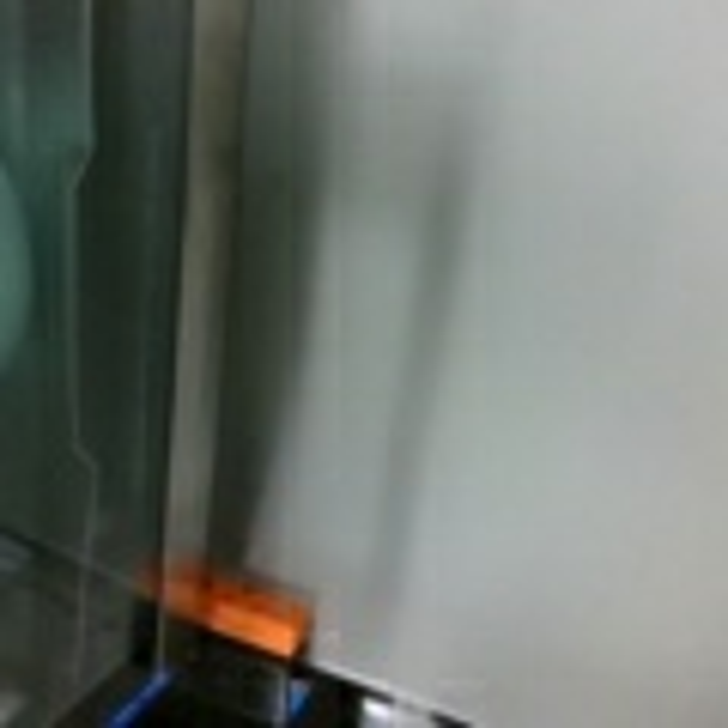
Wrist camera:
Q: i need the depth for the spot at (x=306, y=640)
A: around 0.399 m
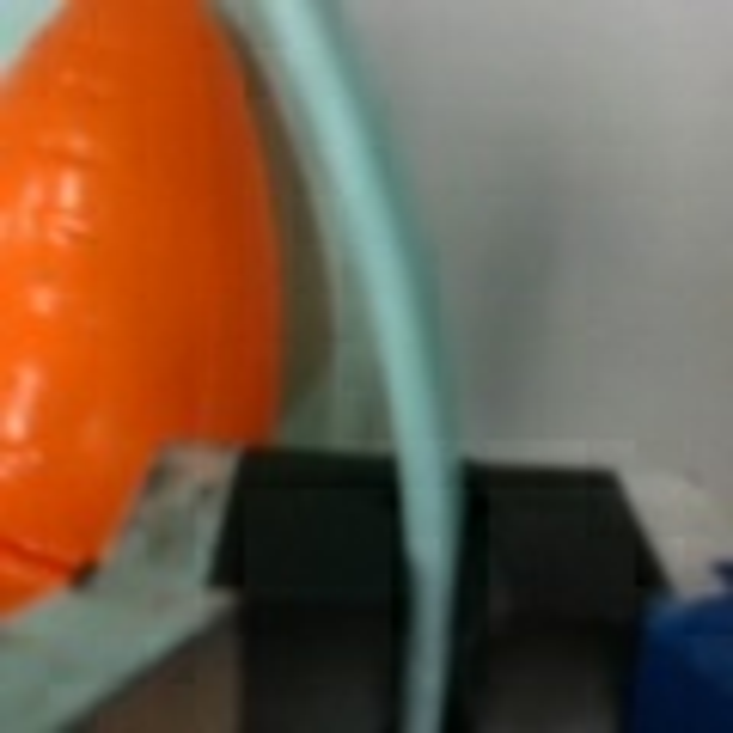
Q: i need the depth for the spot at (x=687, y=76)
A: around 0.223 m
